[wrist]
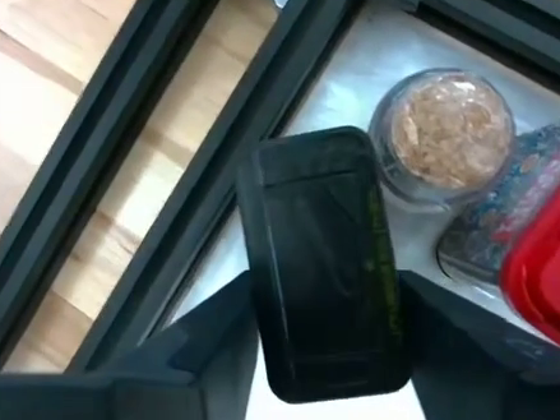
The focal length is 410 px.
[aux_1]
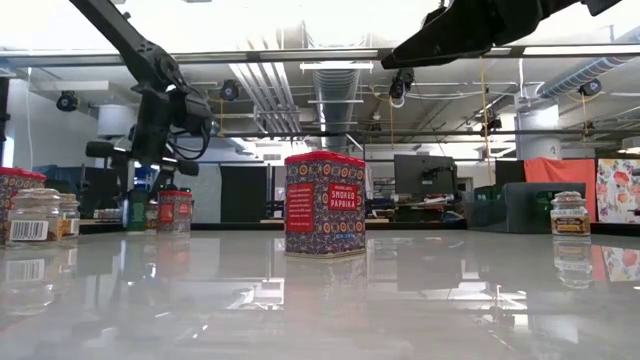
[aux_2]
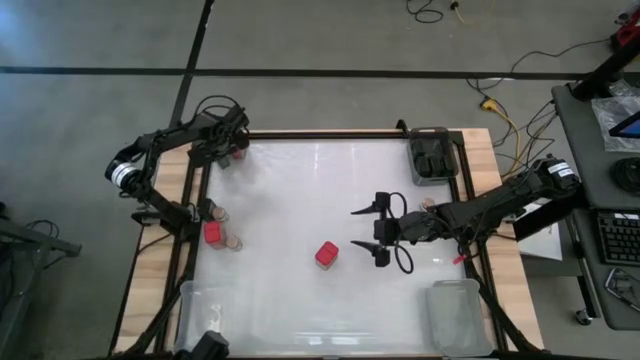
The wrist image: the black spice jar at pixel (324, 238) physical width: 3.1 centimetres
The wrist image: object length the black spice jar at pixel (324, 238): 5.9 centimetres
